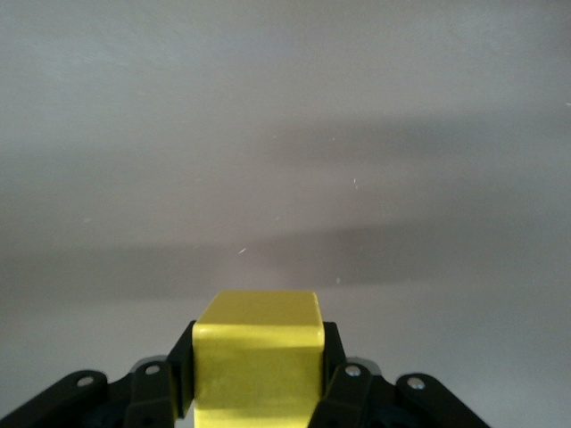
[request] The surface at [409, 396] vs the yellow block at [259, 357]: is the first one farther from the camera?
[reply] no
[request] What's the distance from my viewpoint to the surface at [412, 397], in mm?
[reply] 100 millimetres
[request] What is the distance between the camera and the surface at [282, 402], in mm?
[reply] 136 millimetres
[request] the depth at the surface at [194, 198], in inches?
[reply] 11.2 inches
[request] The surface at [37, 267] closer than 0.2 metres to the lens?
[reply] no
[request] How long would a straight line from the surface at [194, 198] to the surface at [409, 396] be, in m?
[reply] 0.225 metres
